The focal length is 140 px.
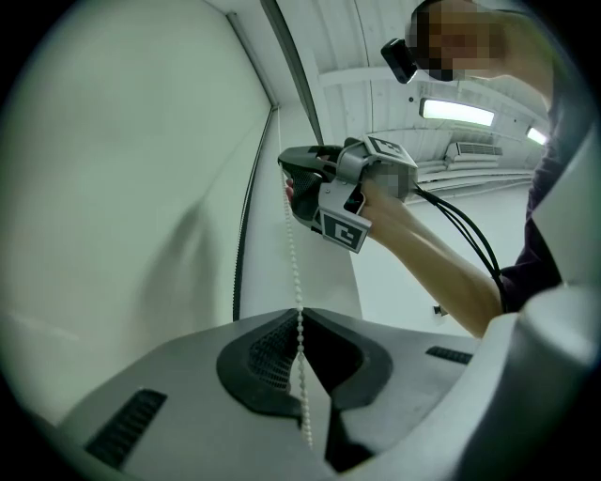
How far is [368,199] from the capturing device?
0.147 metres

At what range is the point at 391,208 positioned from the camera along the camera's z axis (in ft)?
0.463

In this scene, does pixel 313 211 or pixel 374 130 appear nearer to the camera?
pixel 313 211

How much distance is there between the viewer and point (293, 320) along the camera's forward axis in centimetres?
9.3

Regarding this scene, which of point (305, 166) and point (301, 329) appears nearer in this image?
point (301, 329)

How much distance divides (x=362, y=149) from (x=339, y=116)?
1.760 m

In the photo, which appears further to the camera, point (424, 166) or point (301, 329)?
point (424, 166)

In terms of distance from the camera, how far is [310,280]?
0.838 feet

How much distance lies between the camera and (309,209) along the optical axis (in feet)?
0.652

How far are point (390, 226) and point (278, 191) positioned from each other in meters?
0.323

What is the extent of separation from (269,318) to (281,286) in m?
0.191

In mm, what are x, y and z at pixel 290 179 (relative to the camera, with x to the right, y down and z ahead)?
(-16, -98, 220)

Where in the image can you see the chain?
(299, 299)

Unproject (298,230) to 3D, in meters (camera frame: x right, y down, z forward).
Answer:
(-0.005, -0.020, 0.307)

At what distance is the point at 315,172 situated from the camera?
173 mm

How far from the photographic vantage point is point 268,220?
0.355 m

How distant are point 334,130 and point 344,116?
0.199 metres

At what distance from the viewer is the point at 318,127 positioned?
3.979 ft
